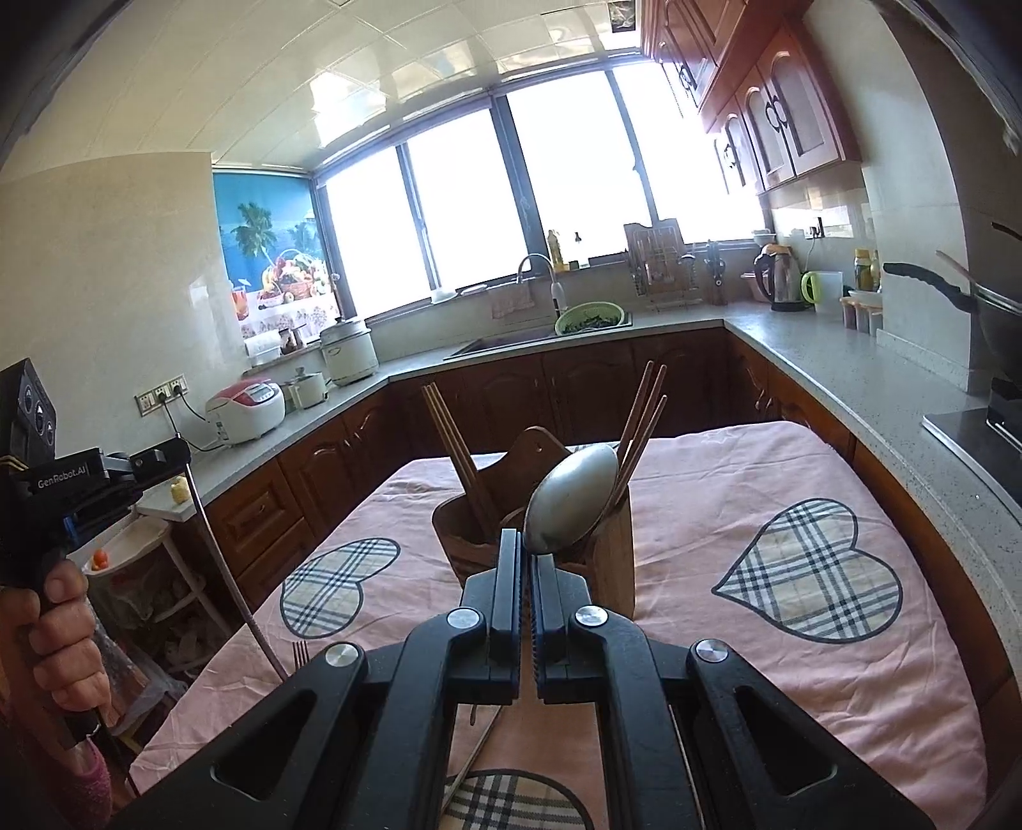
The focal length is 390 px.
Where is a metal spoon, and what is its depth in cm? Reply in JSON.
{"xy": [569, 500], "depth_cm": 10.9}
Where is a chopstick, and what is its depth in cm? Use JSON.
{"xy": [633, 424], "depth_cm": 26.3}
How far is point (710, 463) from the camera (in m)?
0.529
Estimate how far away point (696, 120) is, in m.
1.282
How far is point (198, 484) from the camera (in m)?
0.918
